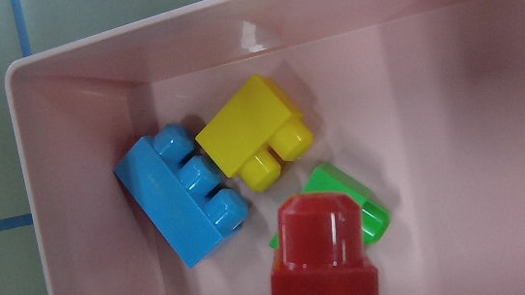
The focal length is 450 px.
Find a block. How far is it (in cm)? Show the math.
Position in the image: (174, 183)
Endpoints: (140, 140), (221, 240)
Size in the image = sqrt((221 - 140)^2 + (240 - 140)^2) = 129 px
Actual size ≈ 9.5 cm
Depth = focal length * actual size / size in the image = 450 * 9.5 / 129 = 33.1 cm
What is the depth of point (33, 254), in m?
0.42
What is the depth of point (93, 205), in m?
0.32
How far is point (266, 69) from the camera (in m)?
0.33
